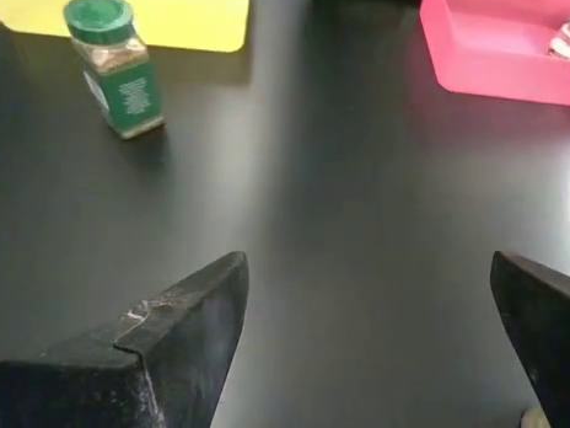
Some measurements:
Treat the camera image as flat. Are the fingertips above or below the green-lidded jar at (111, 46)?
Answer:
Below.
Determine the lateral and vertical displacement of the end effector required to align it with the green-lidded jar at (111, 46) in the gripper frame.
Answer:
17.8 centimeters to the left / 6.2 centimeters up.
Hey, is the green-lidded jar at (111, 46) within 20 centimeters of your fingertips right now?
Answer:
No.
